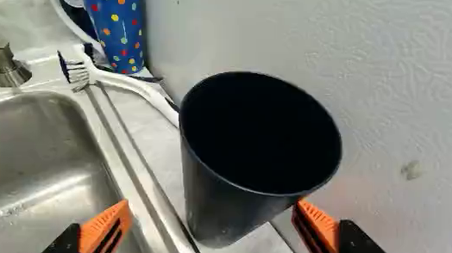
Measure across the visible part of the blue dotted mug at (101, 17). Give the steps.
Real size ~ 12.4 cm
Opposite edges: (62, 20), (141, 16)
Size in the image = sqrt((141 - 62)**2 + (20 - 16)**2) = 79 px
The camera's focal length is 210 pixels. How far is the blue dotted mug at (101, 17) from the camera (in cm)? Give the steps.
Depth = focal length * real size / size in the image = 210 * 12.4 / 79 = 33.0 cm
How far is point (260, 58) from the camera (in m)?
0.175
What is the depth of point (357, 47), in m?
0.114
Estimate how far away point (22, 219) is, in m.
0.403
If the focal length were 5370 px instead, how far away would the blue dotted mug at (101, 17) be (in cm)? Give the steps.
Depth = focal length * real size / size in the image = 5370 * 12.4 / 79 = 842.9 cm
